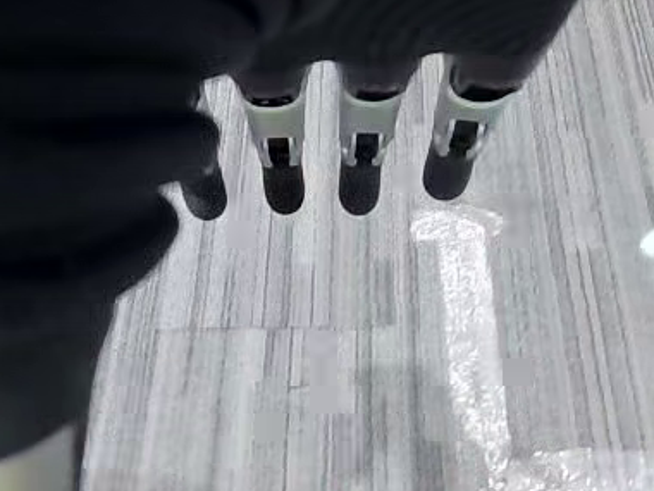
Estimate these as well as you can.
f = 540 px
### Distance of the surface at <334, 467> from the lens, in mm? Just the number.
600

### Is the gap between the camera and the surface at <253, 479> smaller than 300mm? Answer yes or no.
No.

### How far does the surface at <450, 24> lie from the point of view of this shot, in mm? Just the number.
93

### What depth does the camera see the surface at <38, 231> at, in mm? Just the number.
62

